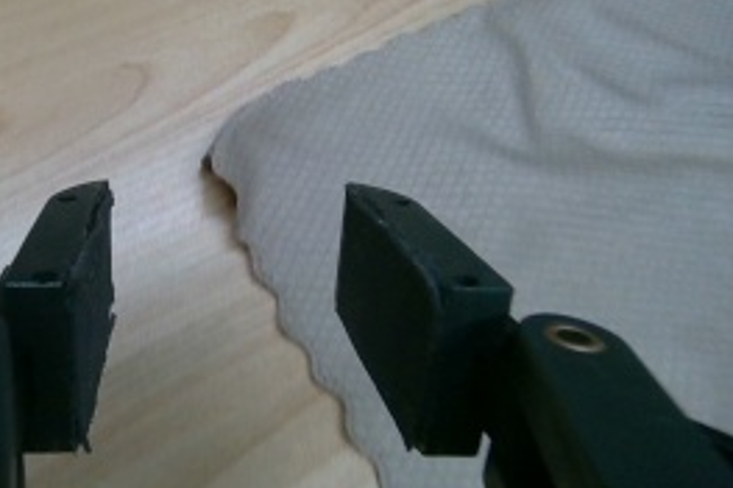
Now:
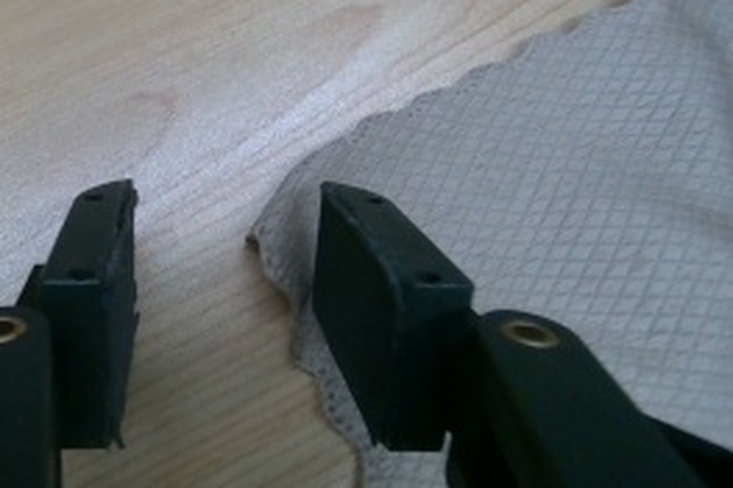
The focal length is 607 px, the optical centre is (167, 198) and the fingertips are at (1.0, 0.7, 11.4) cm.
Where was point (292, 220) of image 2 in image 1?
[231, 148]
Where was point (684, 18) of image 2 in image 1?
[495, 28]
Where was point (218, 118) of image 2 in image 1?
[179, 82]
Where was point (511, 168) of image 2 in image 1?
[380, 120]
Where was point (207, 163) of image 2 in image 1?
[170, 112]
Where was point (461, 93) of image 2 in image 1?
[348, 69]
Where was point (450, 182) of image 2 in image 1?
[339, 127]
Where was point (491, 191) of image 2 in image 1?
[367, 134]
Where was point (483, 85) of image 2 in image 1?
[363, 65]
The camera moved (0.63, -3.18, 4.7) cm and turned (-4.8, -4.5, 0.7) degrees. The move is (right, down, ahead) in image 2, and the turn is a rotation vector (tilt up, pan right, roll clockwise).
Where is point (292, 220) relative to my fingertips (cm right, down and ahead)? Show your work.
In image 1: (231, 148)
Lens distortion: small
With the camera's turn undone = (231, 148) rotated by (4.8, 4.5, -0.7) degrees = (280, 94)
Shift in y = 94 - 220 = -126 px
Pixels from centre = 94 - 198 = -104 px
Depth = (focal length * move down - pixels from centre * move ahead) / shift = (607 * (-3.18) - (-104) * 4.7) / (-126) = (-1930.26 - (-488.8)) / (-126) = -1441.46 / (-126) = 11.4 cm
Right of the camera = (x - centre x) * depth / focal length = (292 - 167) * 11.4 / 607 = 2.3 cm
Down from the camera = (y - centre y) * depth / focal length = (220 - 198) * 11.4 / 607 = 0.4 cm
Offset = (right, down, depth) - fingertips = (2.3, 0.4, 11.4) - (1.0, 0.7, 11.4) = (1.3, -0.3, 0.0) cm
Is that point where the fingertips would close? yes
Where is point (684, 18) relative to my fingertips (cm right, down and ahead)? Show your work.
In image 1: (495, 28)
Lens distortion: small
With the camera's turn undone = (495, 28) rotated by (4.8, 4.5, -0.7) degrees = (568, -43)
Shift in x = 568 - 684 = -116 px
Pixels from centre = 568 - 167 = 401 px
Depth = (focal length * move right - pixels from centre * move ahead) / shift = (607 * 0.63 - 401 * 4.7) / (-116) = (382.41 - 1884.7) / (-116) = -1502.29 / (-116) = 13.0 cm
Right of the camera = (x - centre x) * depth / focal length = (684 - 167) * 13.0 / 607 = 11.1 cm
Down from the camera = (y - centre y) * depth / focal length = (18 - 198) * 13.0 / 607 = -3.9 cm
Offset = (right, down, depth) - fingertips = (11.1, -3.9, 13.0) - (1.0, 0.7, 11.4) = (10.1, -4.6, 1.6) cm
Is that point where the fingertips would close? no
